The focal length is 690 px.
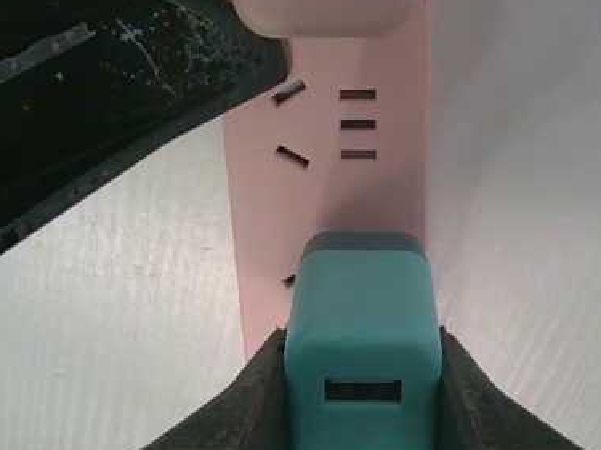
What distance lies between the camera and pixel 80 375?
0.22 metres

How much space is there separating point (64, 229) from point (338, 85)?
0.10 meters

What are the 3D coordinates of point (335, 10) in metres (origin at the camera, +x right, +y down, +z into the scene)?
(0.005, -0.029, 0.096)

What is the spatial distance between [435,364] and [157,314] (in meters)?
0.11

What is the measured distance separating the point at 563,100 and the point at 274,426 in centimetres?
11.5

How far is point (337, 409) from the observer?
0.12 m

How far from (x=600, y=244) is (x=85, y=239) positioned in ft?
0.46

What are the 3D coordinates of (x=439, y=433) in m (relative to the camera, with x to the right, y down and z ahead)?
(0.023, 0.035, 0.111)

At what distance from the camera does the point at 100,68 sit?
0.399ft

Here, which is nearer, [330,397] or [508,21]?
[330,397]

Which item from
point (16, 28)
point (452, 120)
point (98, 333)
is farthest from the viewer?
point (98, 333)

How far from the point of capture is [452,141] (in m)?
0.17

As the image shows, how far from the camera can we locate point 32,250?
0.664 feet

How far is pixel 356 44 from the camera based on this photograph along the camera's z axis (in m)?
0.14

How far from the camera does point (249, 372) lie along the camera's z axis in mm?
118

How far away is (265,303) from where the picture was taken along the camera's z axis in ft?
0.54

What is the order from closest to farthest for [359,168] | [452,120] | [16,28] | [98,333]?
[16,28]
[359,168]
[452,120]
[98,333]

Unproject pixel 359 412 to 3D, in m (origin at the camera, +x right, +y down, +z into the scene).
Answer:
(0.010, 0.032, 0.115)

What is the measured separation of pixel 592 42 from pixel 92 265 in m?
0.14

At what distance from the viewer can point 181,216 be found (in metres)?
0.19

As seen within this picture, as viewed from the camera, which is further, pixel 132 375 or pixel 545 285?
pixel 132 375

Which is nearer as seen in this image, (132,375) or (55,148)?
(55,148)
